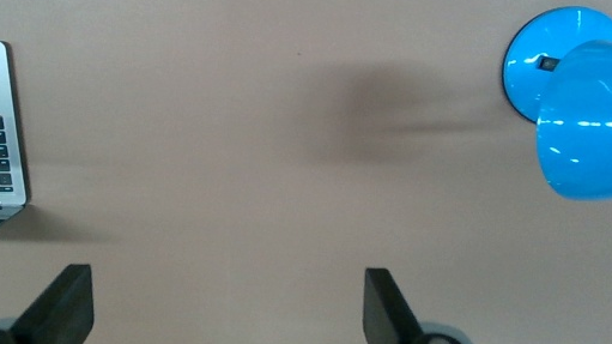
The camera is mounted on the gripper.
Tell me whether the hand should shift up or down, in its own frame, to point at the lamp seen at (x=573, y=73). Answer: up
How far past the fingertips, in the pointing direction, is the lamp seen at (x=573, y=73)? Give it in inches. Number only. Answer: 6.3
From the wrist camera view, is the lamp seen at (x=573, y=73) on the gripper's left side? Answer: no
